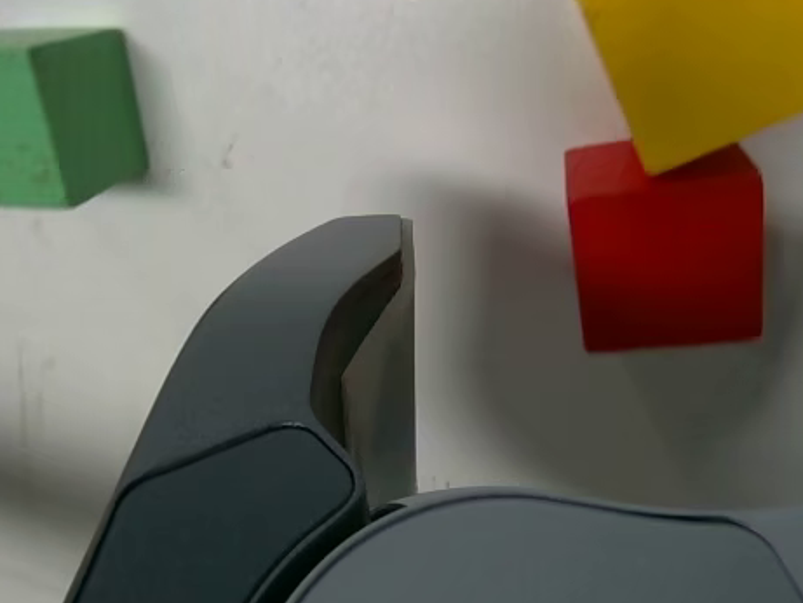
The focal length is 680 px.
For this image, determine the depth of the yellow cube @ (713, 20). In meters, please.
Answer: I'd estimate 0.13 meters.
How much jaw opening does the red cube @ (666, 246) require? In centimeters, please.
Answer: The red cube @ (666, 246): about 4 centimeters.
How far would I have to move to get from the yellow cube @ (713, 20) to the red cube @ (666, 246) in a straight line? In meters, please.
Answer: Looks like 0.05 meters.
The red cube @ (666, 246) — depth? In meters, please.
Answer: Roughly 0.15 meters from the viewpoint.
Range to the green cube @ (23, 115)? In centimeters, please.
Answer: Close to 17 centimeters.
